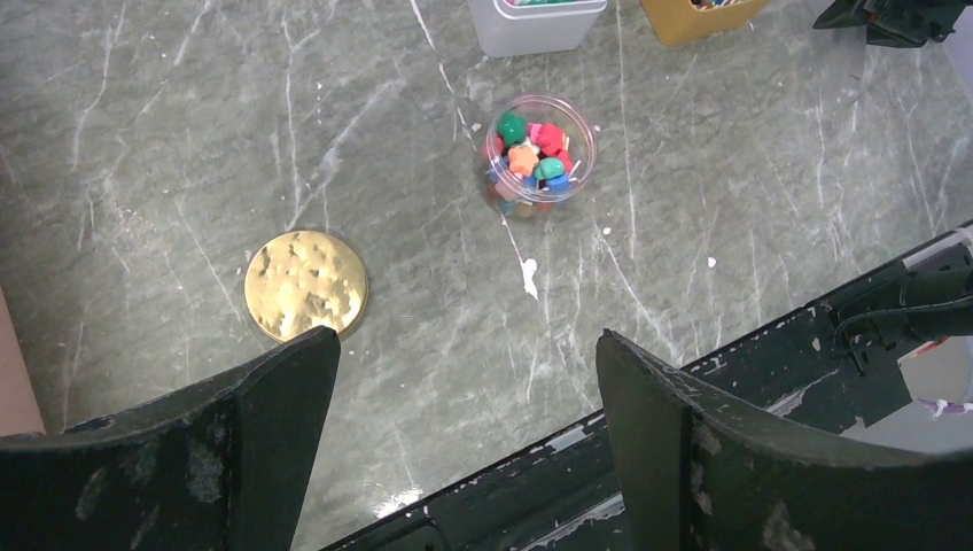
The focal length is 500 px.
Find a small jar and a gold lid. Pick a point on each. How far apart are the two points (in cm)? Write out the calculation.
Small jar: at (524, 195), depth ≈ 36.6 cm
Gold lid: at (305, 286), depth ≈ 35.0 cm
Offset across the image ≈ 17.0 cm
Depth offset = 36.6 - 35.0 = 1.6 cm
Distance = sqrt(offset across the image^2 + depth offset^2) = sqrt(17.0^2 + 1.6^2) = 17.1 cm
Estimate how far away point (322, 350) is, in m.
0.135
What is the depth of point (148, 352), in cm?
33.0
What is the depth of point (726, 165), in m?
0.473
